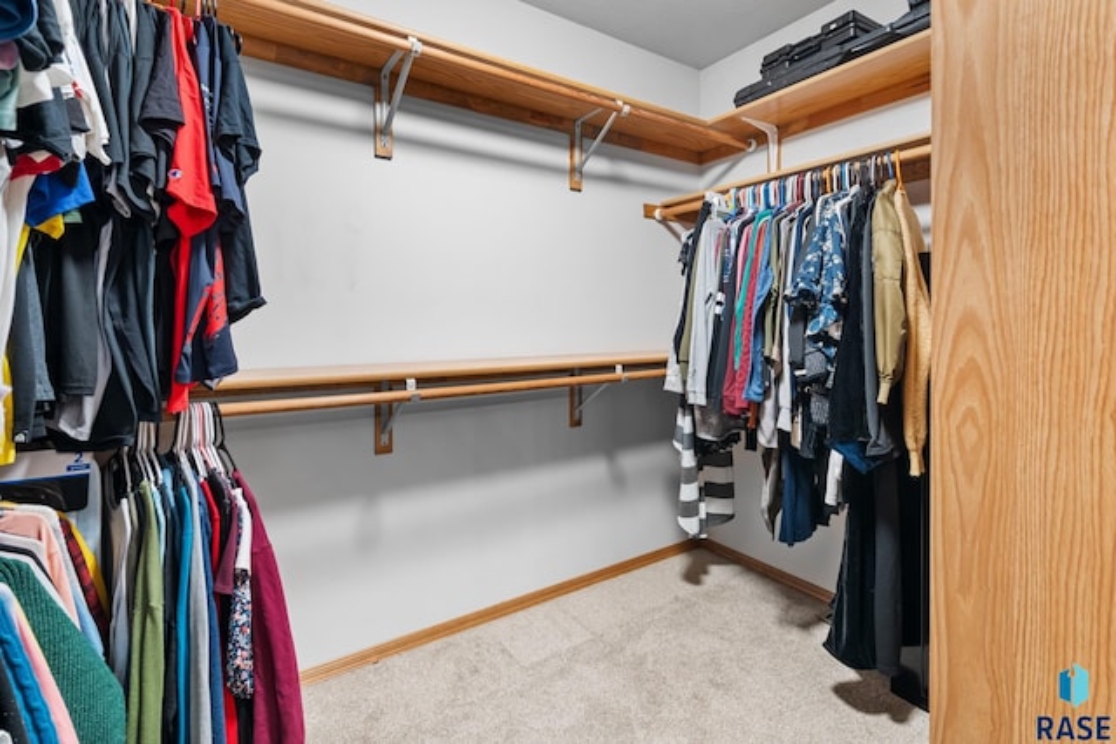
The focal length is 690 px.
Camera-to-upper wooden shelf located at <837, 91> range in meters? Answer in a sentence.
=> The upper wooden shelf located at <837, 91> lies at roughly 2.55 m from the camera.
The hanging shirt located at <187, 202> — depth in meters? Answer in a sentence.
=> From where the picture was taken, the hanging shirt located at <187, 202> is about 1.49 m away.
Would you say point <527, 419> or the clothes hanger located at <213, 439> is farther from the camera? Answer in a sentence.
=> For point <527, 419> versus the clothes hanger located at <213, 439>, the deeper object is point <527, 419>.
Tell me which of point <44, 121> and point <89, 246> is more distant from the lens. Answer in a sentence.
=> Of the pair point <44, 121> and point <89, 246>, the one farther out is point <89, 246>.
